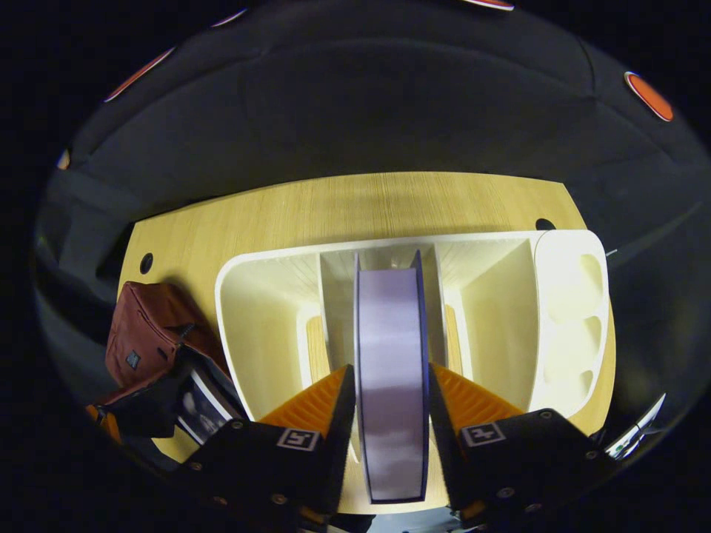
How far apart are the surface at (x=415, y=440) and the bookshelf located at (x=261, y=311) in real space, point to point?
~199 mm.
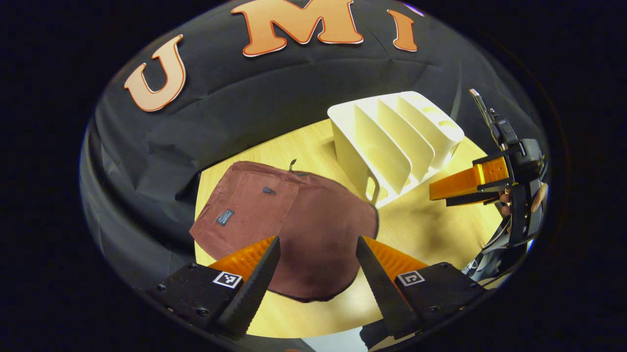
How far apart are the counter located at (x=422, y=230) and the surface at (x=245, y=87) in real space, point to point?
~669 mm.
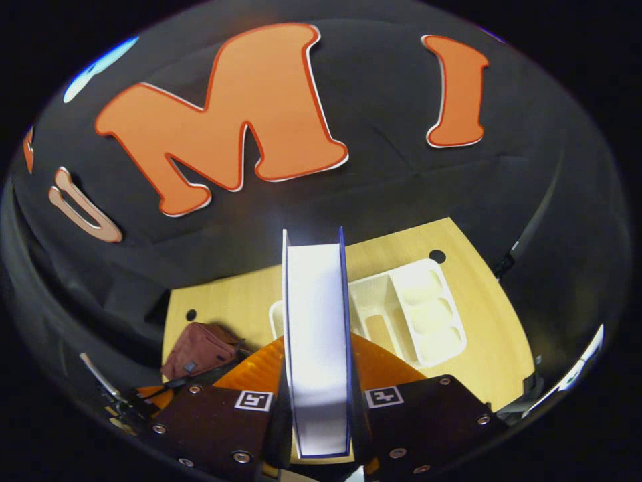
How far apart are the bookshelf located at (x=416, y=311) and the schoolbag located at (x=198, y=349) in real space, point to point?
~534 mm.
